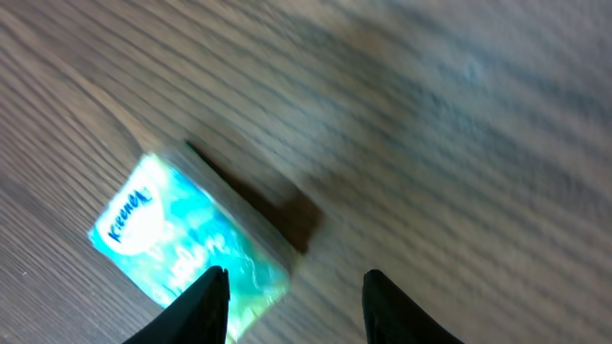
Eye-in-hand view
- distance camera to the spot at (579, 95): 4.2 in
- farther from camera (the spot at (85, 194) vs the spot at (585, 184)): the spot at (85, 194)
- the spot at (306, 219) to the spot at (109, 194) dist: 3.9 in
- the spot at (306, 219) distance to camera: 5.3 in
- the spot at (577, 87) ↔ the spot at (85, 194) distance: 8.4 in
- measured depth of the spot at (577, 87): 4.2 in
